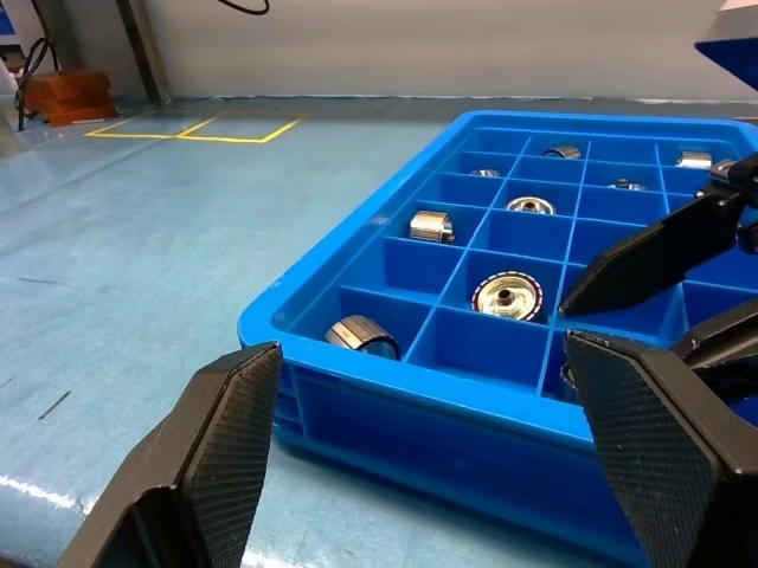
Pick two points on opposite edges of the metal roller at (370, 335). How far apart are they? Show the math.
True span ~ 2.9 cm
Edge pixels: (332, 326), (396, 342)
Span in pixels = sqrt((396 - 332)**2 + (342 - 326)**2) = 66 px
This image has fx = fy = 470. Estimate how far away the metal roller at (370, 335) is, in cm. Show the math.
Distance = focal length * true span / span in pixels = 470 * 2.9 / 66 = 20.7 cm
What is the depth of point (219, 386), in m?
0.078
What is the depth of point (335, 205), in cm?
43.6
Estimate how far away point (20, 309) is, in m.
0.320
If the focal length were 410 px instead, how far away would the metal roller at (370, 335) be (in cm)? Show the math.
Distance = focal length * true span / span in pixels = 410 * 2.9 / 66 = 18.0 cm
